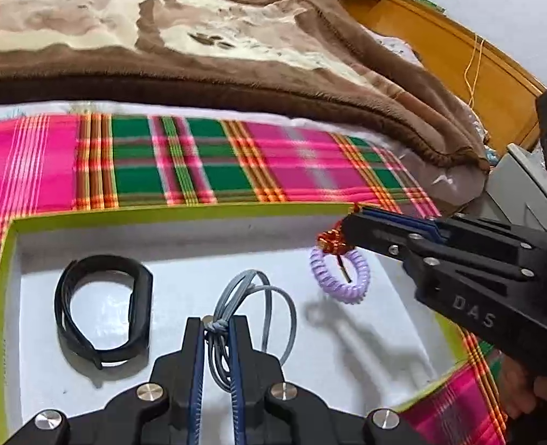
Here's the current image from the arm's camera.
The spot at (122, 150) lies at roughly 10 in from the camera.
The spot at (208, 60) lies at roughly 24 in from the camera.
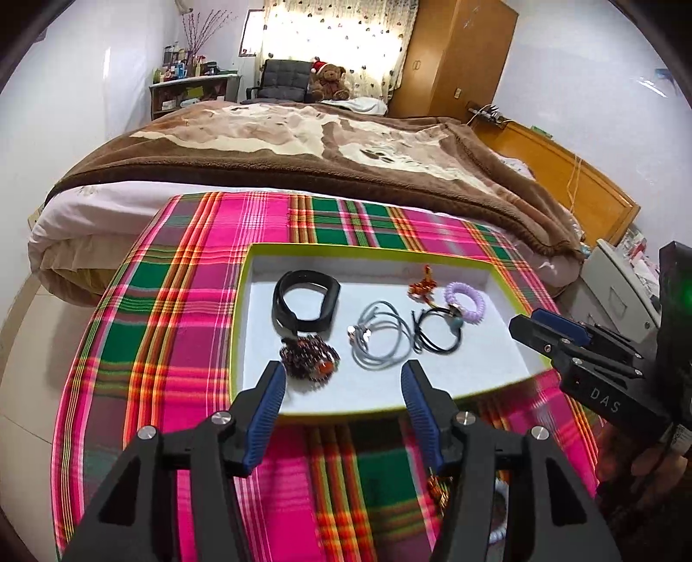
The spot at (456, 107) lies at roughly 59 in from the camera.
The spot at (462, 132) lies at roughly 54 in from the camera.
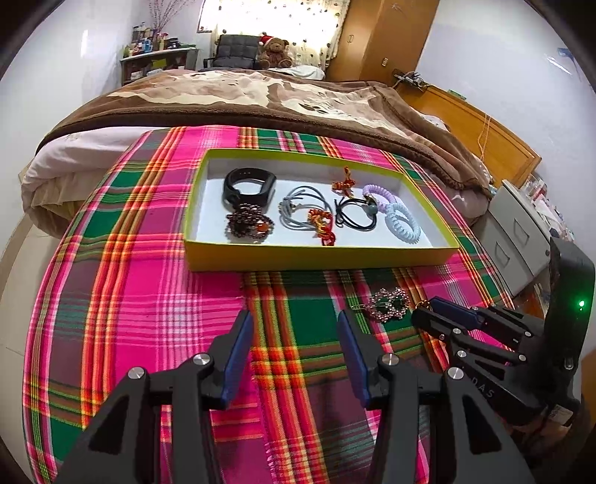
The spot at (206, 72) lies at roughly 44 in from the camera.
The spot at (385, 336) lies at roughly 7 in from the camera.
